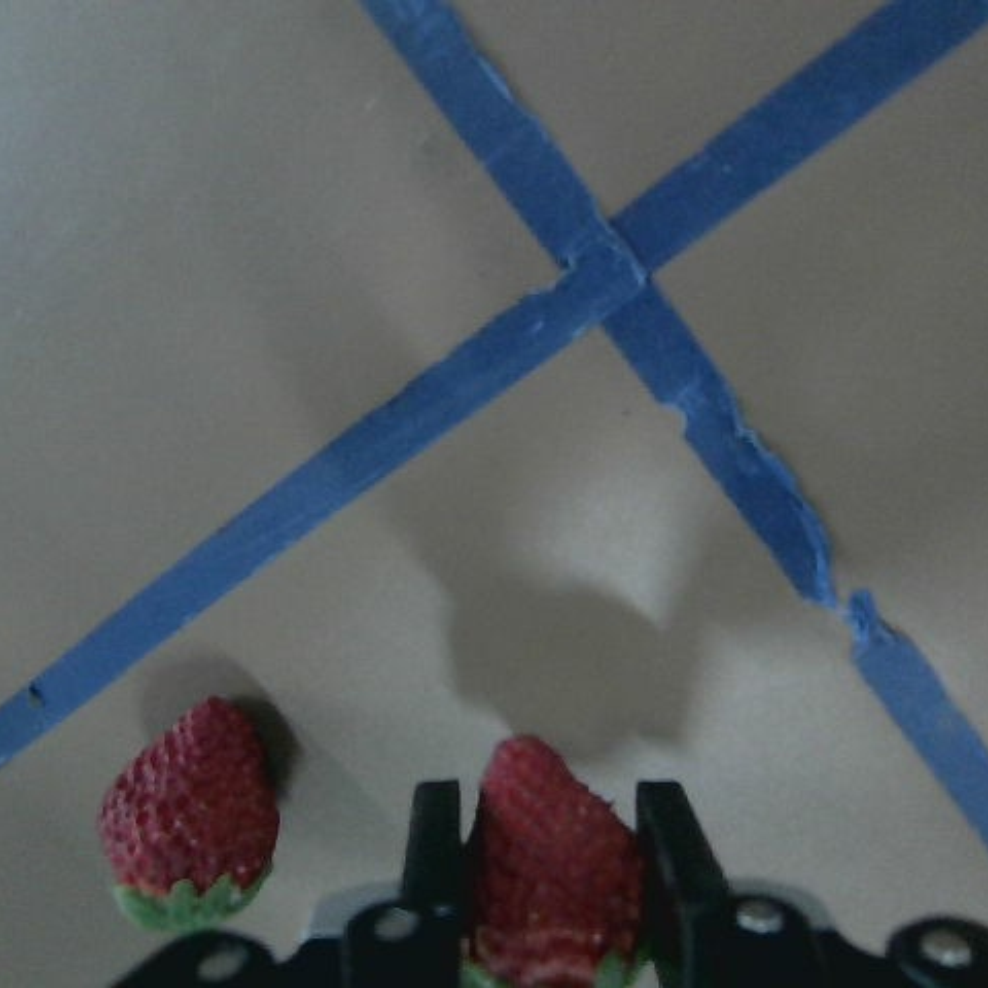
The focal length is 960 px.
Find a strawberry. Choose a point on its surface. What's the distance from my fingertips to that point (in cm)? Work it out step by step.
Where the fingertips would meet: at (548, 841), depth ~ 16.0 cm
Strawberry: at (188, 818), depth ~ 16.3 cm
Ahead = object depth - fingertip depth = 16.3 - 16.0 = 0.3 cm
Right of the fingertips ~ -6.1 cm
Down from the fingertips ~ -0.3 cm
Total distance = sqrt(ahead**2 + right**2 + down**2) = sqrt(0.3**2 + (-6.1)**2 + (-0.3)**2) = 6.1 cm
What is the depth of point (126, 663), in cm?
18.2
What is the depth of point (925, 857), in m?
0.163
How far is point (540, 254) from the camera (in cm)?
13.8
